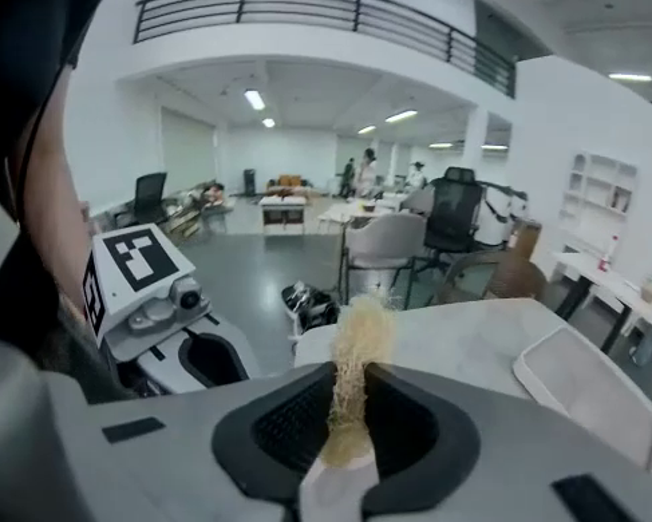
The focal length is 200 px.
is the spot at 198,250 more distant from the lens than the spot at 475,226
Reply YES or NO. YES
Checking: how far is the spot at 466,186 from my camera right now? around 161.7 centimetres
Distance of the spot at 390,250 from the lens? around 102.2 centimetres
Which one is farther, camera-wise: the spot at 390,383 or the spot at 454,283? the spot at 454,283
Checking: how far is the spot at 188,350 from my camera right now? around 15.0 centimetres
